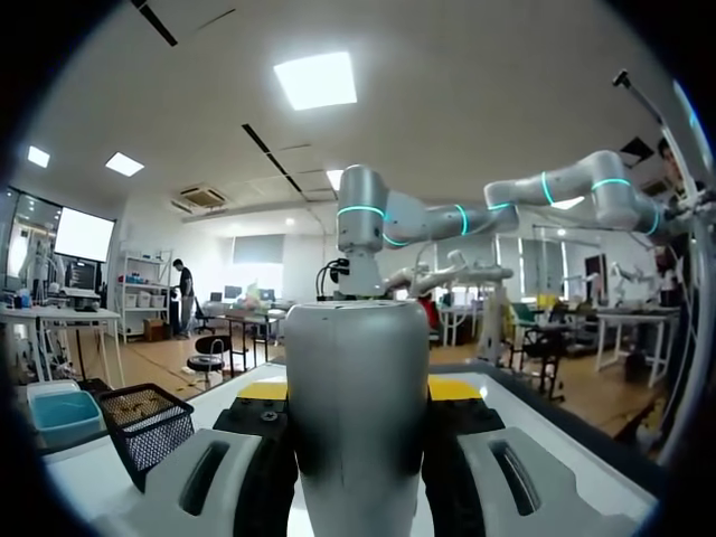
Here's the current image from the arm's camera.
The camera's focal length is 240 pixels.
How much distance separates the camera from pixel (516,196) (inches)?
21.9
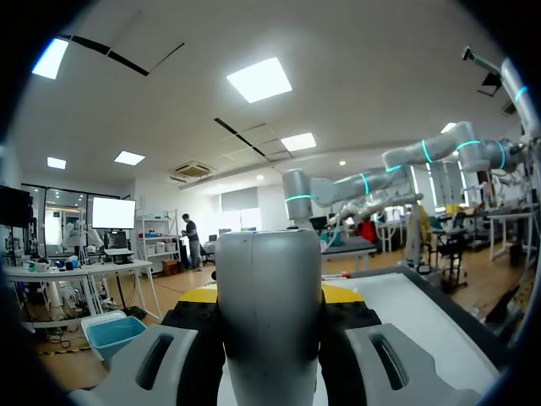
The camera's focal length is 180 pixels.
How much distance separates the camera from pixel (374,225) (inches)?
165.6
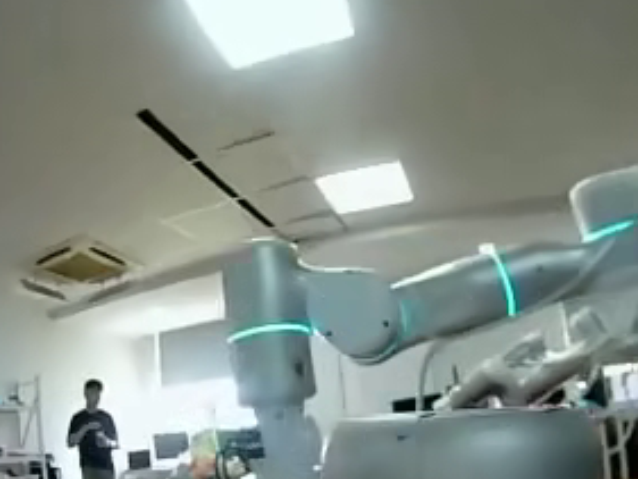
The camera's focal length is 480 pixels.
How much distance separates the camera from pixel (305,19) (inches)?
75.8
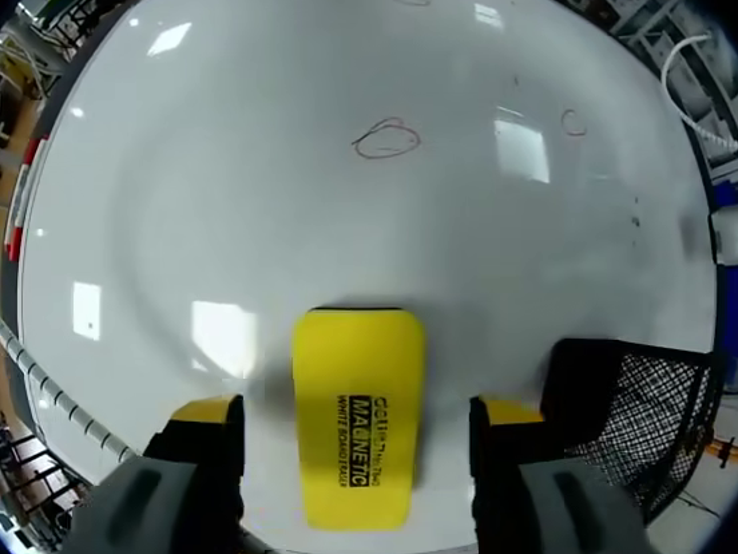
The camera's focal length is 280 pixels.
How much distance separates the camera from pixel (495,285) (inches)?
5.2
